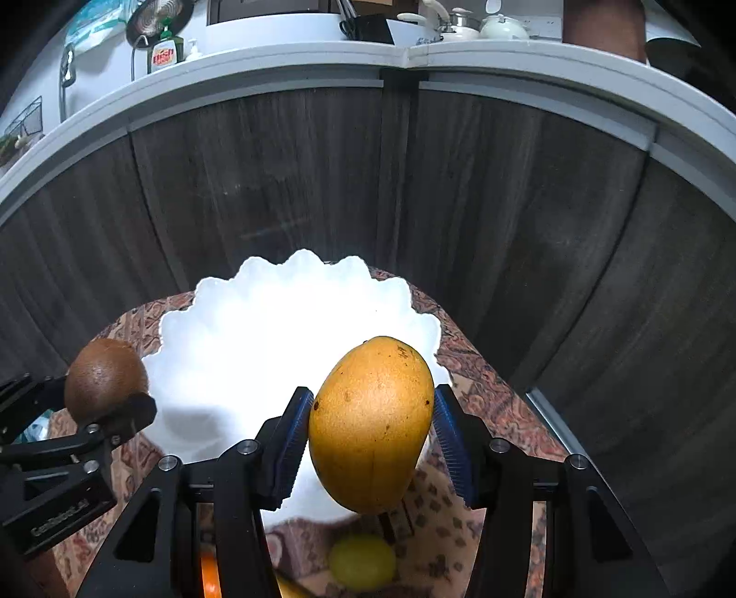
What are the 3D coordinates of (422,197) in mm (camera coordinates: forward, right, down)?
(439, 84, -196)

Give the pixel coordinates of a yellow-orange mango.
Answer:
(373, 423)

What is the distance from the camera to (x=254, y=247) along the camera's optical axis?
453 millimetres

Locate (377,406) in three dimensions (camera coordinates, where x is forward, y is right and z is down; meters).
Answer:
(0.098, 0.002, 0.033)

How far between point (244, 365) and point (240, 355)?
1.3 cm

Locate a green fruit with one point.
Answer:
(364, 561)

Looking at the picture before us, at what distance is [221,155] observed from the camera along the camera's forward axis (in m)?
0.32

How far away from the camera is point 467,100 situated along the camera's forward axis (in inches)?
10.44

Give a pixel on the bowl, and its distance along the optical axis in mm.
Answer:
[258,331], 302 mm

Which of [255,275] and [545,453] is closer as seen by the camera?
[545,453]

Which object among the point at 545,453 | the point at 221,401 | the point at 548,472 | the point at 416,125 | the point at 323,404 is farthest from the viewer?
the point at 416,125

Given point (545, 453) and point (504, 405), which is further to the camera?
point (504, 405)

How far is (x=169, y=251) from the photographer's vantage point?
0.38m

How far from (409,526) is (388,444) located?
15.0 centimetres

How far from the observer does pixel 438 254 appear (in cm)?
44.8

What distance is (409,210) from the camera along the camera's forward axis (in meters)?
0.49

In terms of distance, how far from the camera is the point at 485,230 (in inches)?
13.13

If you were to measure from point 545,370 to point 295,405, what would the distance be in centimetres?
31.7

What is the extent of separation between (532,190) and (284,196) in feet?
1.19

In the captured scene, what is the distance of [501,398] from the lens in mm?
258
